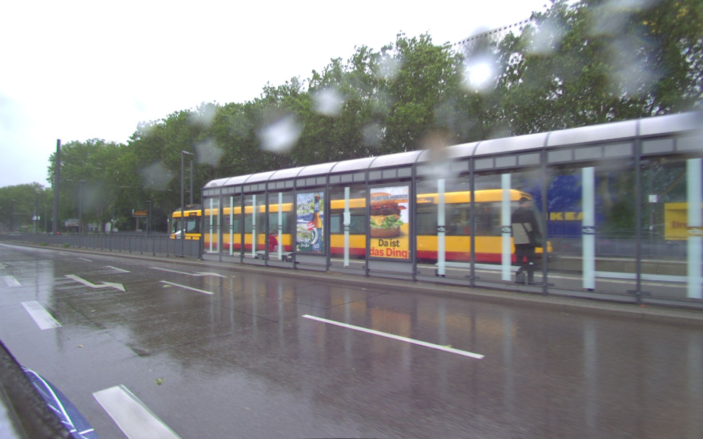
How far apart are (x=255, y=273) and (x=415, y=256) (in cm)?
528

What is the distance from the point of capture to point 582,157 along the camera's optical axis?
645 cm

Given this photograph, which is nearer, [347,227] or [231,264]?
[347,227]

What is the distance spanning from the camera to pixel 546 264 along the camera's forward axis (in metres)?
6.81

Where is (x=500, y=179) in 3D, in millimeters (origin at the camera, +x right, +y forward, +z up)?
(3825, 9068, 933)

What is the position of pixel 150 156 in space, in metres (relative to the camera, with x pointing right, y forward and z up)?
(-26.26, 48.99, 8.04)

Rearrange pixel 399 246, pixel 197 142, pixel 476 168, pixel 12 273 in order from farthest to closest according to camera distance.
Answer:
pixel 197 142
pixel 12 273
pixel 399 246
pixel 476 168

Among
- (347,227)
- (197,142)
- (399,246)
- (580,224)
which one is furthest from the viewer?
(197,142)

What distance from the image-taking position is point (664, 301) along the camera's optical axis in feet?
18.9

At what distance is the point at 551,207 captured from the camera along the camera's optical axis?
675 centimetres

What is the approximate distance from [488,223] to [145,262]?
14.5 metres

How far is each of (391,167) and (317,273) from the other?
3.70 meters

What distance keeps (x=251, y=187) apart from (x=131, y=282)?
4.57 m

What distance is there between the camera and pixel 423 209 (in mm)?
8489

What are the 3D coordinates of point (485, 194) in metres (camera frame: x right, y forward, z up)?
(5.39, 14.10, 0.88)

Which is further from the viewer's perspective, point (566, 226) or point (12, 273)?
point (12, 273)

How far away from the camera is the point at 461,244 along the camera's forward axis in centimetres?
1457

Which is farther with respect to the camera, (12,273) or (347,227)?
(12,273)

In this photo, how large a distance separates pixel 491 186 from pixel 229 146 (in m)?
34.7

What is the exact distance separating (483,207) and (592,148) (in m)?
10.4

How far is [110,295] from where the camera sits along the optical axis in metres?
8.27

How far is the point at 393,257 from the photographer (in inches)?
349

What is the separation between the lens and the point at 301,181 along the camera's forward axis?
1102 centimetres
